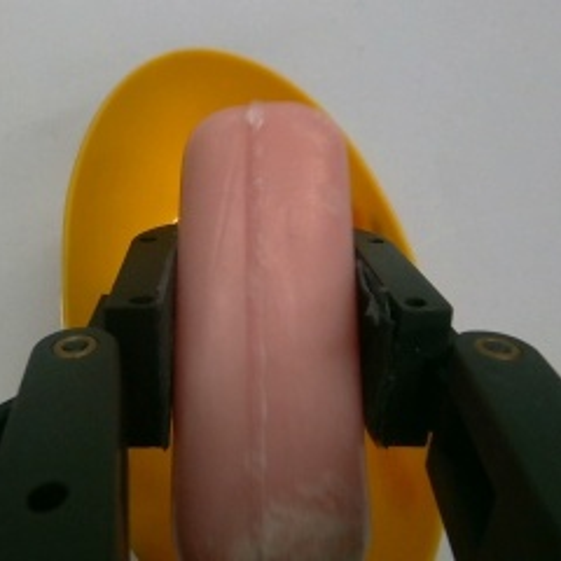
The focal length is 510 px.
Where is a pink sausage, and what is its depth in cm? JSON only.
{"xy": [267, 393], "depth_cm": 6.9}
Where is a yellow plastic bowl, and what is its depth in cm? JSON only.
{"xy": [192, 82], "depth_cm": 12.3}
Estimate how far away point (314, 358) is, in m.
0.072
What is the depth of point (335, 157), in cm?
8.0
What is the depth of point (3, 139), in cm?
17.2
